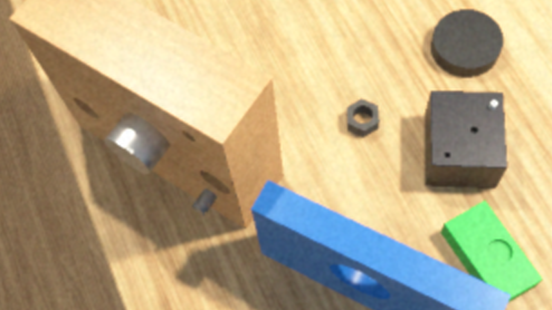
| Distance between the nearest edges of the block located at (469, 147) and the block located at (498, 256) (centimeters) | 1.8 |
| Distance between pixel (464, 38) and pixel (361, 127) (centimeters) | 11.8 |
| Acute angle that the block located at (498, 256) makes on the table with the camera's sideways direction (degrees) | 61 |
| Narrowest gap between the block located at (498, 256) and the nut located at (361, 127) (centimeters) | 9.9 |
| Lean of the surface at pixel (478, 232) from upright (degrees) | 89 |
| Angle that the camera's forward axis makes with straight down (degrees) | 25 |
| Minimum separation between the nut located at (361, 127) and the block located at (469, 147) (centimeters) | 3.7 |
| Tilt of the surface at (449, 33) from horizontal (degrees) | 0 |
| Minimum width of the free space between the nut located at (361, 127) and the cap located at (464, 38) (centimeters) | 6.8 |
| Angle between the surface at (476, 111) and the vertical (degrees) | 90 |
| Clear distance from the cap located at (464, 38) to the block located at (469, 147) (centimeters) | 3.6 |
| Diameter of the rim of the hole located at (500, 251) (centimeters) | 1.8 |
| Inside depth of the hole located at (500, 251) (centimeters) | 0.4 |
